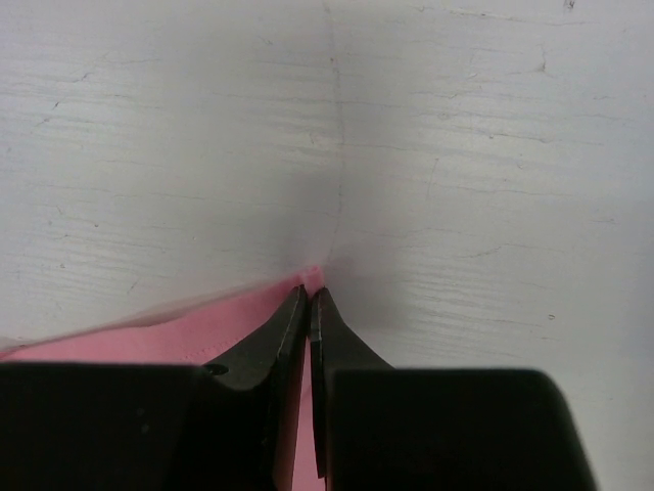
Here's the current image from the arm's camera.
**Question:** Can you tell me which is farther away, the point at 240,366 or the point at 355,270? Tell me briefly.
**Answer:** The point at 355,270, I'd say.

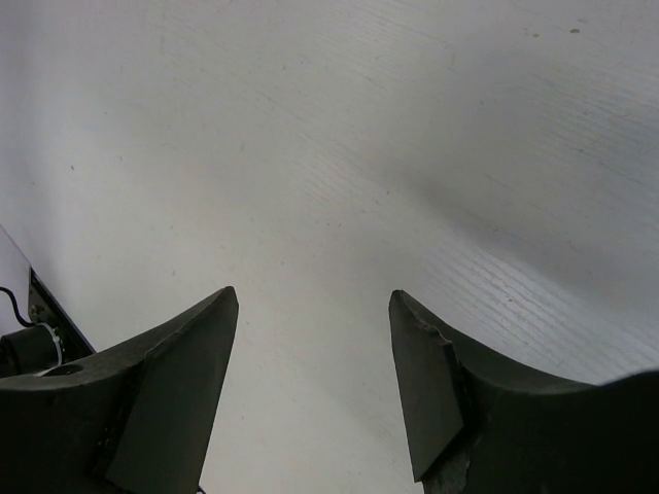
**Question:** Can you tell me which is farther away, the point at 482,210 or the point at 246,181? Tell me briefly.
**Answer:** The point at 246,181, I'd say.

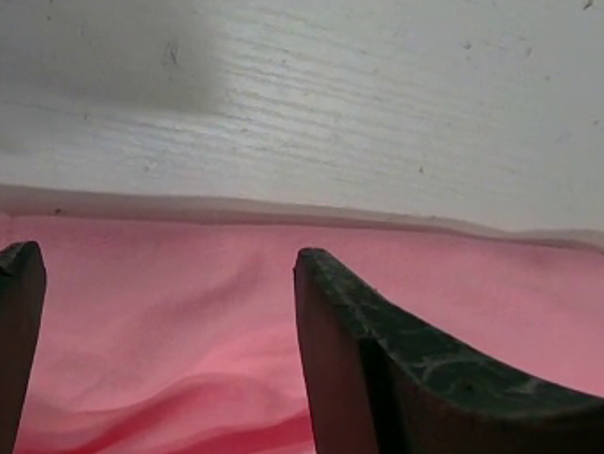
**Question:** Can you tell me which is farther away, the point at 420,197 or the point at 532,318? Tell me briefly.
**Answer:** The point at 532,318, I'd say.

